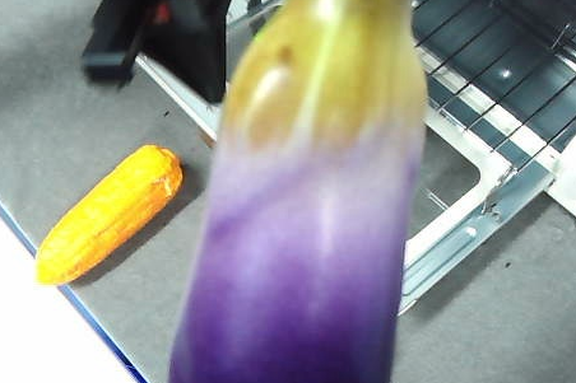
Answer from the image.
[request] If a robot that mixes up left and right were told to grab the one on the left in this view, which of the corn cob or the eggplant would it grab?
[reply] The eggplant.
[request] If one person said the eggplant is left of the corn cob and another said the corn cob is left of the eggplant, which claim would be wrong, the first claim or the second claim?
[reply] The first claim.
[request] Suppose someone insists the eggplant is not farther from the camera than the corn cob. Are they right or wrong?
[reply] Right.
